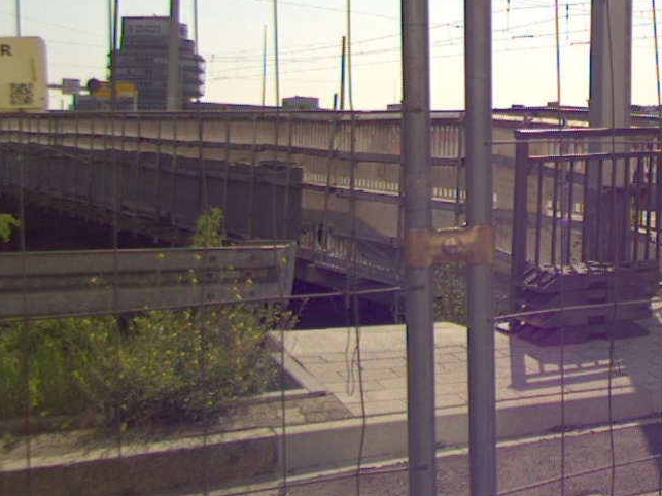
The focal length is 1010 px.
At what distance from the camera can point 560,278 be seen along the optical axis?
6394 mm

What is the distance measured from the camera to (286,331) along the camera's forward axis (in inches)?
1619

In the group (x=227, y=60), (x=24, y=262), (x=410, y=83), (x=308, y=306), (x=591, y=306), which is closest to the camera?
(x=227, y=60)

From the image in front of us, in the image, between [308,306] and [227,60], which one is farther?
[308,306]

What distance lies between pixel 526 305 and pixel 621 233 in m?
2.69

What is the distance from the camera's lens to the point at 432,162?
135 cm

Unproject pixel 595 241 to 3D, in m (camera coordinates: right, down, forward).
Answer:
(2.34, -0.04, 8.88)

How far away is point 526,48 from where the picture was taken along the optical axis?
1.35 m

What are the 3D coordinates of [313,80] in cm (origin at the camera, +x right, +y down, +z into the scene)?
(-2, -20, 130)

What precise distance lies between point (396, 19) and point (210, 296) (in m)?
4.23

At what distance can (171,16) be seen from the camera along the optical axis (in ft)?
122

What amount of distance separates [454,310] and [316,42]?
7.29 meters

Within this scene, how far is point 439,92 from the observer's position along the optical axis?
151 cm

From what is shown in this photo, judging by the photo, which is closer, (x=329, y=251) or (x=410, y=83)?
(x=410, y=83)

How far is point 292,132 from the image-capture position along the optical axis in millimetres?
16009

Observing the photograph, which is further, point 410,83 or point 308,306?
point 308,306

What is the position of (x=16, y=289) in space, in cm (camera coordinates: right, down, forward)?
(-152, 18, 563)

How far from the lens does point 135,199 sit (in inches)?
885

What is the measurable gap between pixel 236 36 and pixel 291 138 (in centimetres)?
1481

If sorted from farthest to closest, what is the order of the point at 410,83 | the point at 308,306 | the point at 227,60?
the point at 308,306 > the point at 410,83 > the point at 227,60

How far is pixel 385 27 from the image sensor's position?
136 cm

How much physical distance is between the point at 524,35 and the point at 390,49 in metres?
0.19

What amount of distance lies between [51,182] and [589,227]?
2191cm
